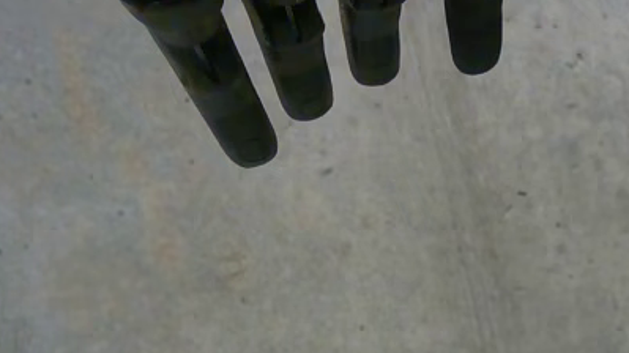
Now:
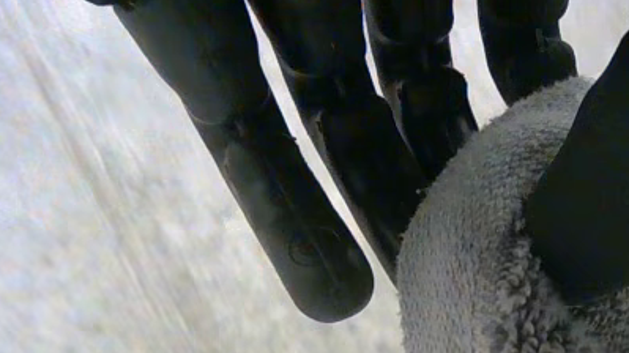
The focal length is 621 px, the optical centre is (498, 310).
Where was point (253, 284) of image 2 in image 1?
[517, 98]
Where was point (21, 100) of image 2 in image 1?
out of view
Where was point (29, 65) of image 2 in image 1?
out of view
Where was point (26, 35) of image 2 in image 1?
out of view
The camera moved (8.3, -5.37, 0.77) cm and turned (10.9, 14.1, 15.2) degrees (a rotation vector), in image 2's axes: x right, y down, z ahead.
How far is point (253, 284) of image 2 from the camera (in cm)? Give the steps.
Same point in image 1: (517, 98)
Lens distortion: small
With the camera's turn undone = (517, 98) rotated by (-10.9, -14.1, -15.2) degrees = (325, 240)
Parallax in x = 325 − 253 = 72 px
Pixels from centre = 325 − 498 = -173 px
Depth = (focal length × move right − pixels from centre × move ahead) / parallax = (621 × 8.3 − (-173) × 0.77) / 72 = (5154.3 − (-133.21)) / 72 = 5287.51 / 72 = 73.4 cm
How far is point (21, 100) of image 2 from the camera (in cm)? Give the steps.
Same point in image 1: out of view, so can't triangulate
Depth by eye ≈ 65.5 cm
